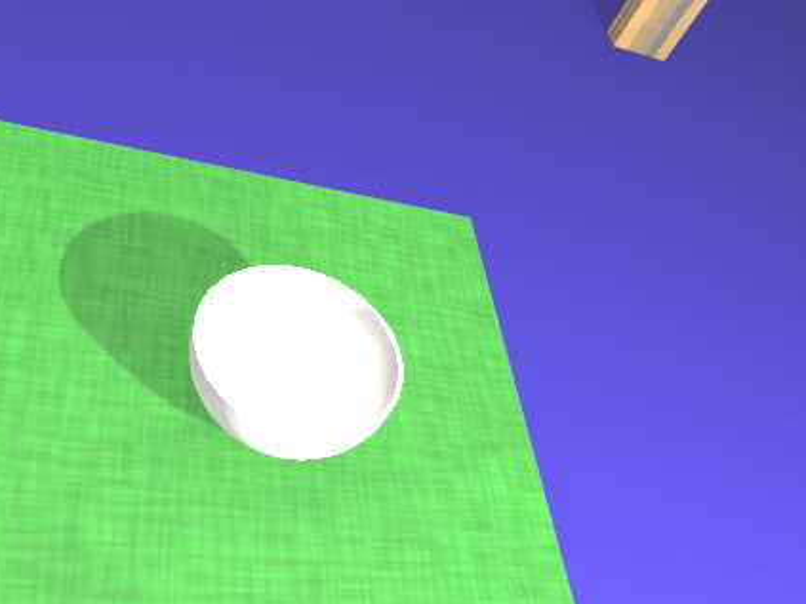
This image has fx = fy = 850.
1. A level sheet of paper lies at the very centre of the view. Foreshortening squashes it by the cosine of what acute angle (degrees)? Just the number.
48
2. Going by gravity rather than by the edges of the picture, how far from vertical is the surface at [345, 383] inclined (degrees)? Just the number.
48
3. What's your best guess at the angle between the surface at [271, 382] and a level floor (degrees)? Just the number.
0
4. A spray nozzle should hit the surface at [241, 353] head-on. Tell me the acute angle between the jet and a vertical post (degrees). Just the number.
34
